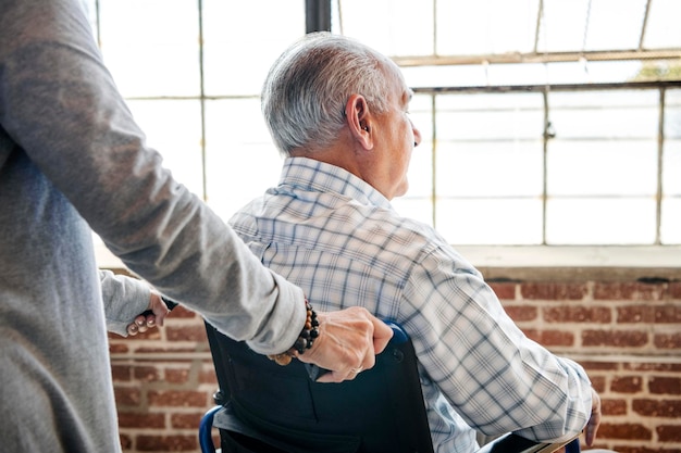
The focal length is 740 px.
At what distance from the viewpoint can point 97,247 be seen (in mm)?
3402

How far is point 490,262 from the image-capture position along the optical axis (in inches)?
118

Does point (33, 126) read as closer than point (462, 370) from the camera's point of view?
Yes

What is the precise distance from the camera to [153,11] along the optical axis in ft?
10.8

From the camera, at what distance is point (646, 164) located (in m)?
3.13

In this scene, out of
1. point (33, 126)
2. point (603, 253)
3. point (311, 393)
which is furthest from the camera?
point (603, 253)

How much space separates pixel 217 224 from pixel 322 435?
1.95 feet

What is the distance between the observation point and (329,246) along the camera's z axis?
1.39 metres

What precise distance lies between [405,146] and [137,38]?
2067 millimetres

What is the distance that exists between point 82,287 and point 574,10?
9.28ft

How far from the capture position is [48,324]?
0.83 metres

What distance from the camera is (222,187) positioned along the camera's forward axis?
3.28 metres

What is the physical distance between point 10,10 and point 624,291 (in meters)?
2.65

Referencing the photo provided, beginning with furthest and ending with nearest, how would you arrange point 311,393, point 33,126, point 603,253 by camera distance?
point 603,253 > point 311,393 > point 33,126

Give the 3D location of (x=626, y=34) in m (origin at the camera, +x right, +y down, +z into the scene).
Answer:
(1.23, -0.83, 3.17)

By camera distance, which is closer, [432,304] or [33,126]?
[33,126]

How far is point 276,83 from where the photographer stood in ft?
5.04

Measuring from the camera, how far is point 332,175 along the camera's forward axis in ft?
4.94

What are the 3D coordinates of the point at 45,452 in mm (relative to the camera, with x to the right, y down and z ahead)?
(-336, 257, 836)

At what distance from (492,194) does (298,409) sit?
82.8 inches

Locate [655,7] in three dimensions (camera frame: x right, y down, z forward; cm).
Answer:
(134, -94, 314)

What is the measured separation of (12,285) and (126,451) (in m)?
2.58

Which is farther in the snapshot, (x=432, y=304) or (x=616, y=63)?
(x=616, y=63)
